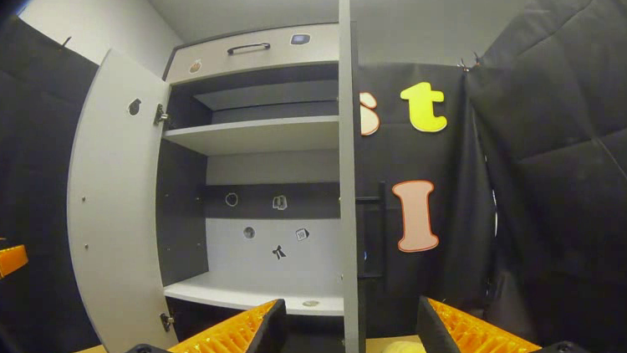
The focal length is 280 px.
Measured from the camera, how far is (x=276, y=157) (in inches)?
33.64

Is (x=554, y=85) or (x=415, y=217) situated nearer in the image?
(x=554, y=85)

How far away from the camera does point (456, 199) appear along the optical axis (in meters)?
1.01

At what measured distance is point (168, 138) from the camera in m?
0.64

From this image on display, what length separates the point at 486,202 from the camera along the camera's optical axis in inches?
37.42

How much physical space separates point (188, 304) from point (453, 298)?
1005 millimetres

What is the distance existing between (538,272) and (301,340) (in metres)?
0.80

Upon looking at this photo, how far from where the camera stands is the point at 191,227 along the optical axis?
75.9cm

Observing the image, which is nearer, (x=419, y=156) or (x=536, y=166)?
(x=536, y=166)

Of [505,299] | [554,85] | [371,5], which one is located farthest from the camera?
[371,5]

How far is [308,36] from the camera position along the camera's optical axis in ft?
1.94

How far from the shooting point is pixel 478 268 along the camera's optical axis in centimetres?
90.1

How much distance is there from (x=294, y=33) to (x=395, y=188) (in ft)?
2.49

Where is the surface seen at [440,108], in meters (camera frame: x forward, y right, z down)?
(1.111, 0.576, -0.369)

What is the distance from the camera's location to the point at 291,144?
0.74 m

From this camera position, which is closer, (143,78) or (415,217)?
(143,78)

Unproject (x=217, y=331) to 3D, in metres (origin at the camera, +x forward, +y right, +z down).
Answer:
(0.100, -0.048, 0.079)

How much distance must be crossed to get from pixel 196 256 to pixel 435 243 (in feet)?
2.94

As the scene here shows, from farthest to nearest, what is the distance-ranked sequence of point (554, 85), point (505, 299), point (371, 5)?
point (371, 5)
point (505, 299)
point (554, 85)

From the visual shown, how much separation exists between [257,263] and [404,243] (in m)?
0.57

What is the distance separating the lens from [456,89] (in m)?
1.12

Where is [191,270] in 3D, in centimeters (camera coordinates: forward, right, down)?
(72.3, -38.6, 31.7)
